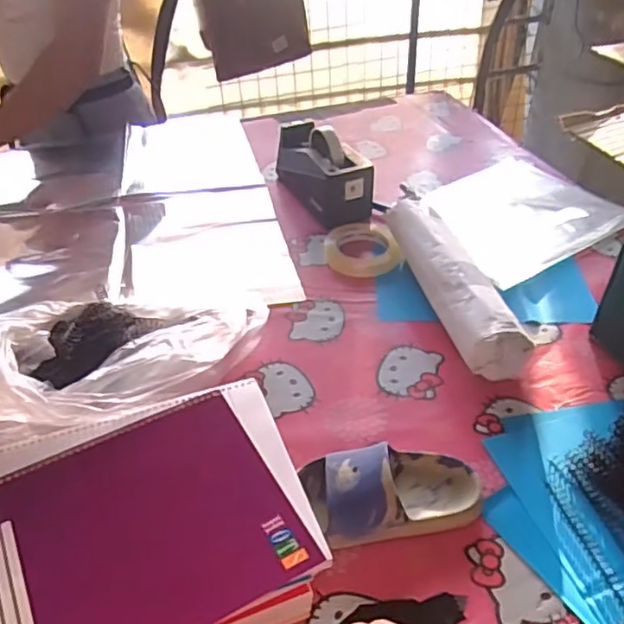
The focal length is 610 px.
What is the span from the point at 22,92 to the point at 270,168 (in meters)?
0.446

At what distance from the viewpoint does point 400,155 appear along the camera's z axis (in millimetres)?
1158

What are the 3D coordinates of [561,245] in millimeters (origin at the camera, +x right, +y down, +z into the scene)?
(387, -103, 953)

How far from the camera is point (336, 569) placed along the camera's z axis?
0.517 m

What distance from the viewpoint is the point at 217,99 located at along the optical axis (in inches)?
73.02

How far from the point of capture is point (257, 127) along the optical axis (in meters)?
1.205

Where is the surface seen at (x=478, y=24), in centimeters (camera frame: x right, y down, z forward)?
(55.6, -96.0, 204.8)

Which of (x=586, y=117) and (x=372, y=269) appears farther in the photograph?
(x=372, y=269)

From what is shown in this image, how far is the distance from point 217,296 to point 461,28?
5.592 ft

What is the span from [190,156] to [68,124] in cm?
25.1

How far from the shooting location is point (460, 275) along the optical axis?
0.739 meters

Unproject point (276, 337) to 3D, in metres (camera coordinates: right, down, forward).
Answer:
(-0.043, 0.031, 0.746)

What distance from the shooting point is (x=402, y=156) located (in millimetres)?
1157

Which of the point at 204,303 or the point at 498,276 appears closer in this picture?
the point at 204,303

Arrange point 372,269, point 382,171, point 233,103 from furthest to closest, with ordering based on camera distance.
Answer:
point 233,103
point 382,171
point 372,269

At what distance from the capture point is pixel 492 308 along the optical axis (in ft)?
2.228

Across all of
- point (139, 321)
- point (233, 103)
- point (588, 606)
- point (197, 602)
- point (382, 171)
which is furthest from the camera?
point (233, 103)

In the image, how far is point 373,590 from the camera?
0.505 m

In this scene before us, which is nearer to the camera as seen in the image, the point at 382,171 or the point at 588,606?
the point at 588,606

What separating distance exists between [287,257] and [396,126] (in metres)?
0.452

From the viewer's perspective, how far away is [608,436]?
60.5 cm

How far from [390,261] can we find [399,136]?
42.3 centimetres

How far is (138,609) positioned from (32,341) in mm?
320
